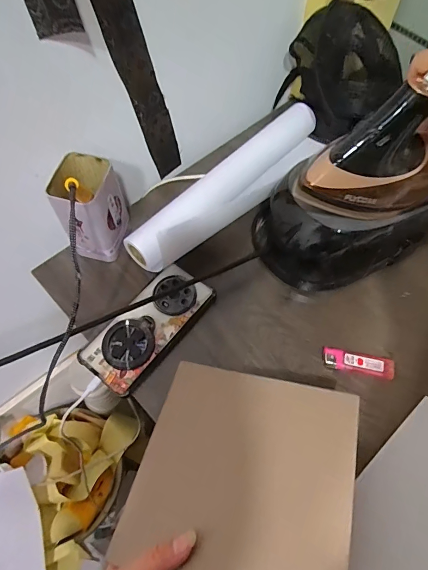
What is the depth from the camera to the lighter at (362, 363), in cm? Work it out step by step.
Edge pixels: (322, 356), (394, 370)
Actual size parallel to the image plane ≈ 8.3 cm
Size in pixels = √((394 − 322)² + (370 − 356)²) = 73 px
Focal length ≈ 370 px
Depth = focal length × actual size ÷ size in pixels = 370 × 8.3 ÷ 73 = 42.1 cm
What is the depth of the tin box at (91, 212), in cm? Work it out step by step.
Edge pixels: (64, 157), (117, 258)
Actual size parallel to the image plane ≈ 14.1 cm
Size in pixels = √((117 − 64)² + (258 − 157)²) = 114 px
Depth = focal length × actual size ÷ size in pixels = 370 × 14.1 ÷ 114 = 45.8 cm
